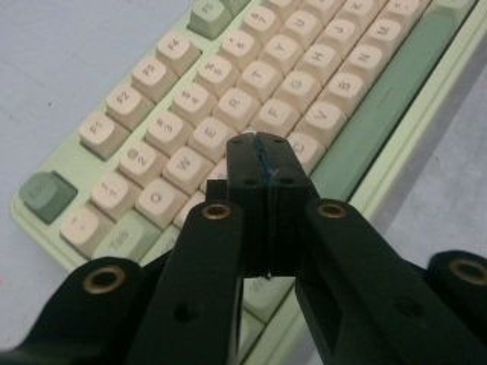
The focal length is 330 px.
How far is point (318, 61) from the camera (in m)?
0.156
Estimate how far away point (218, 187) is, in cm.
9.8
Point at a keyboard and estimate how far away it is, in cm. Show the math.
Position in the image: (326, 72)
Edge pixels: (48, 158), (460, 71)
Size in pixels = sqrt((460 - 48)**2 + (158 - 71)**2) = 421 px
Physical size ~ 20.2 cm
Distance from the camera = focal length * physical size / size in pixels = 330 * 20.2 / 421 = 15.8 cm
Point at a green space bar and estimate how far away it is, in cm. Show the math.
Position in the image: (338, 172)
Edge pixels: (368, 93), (401, 115)
Size in pixels = sqrt((401 - 368)**2 + (115 - 93)**2) = 40 px
Physical size ~ 1.7 cm
Distance from the camera = focal length * physical size / size in pixels = 330 * 1.7 / 40 = 14.0 cm
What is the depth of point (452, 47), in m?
0.157
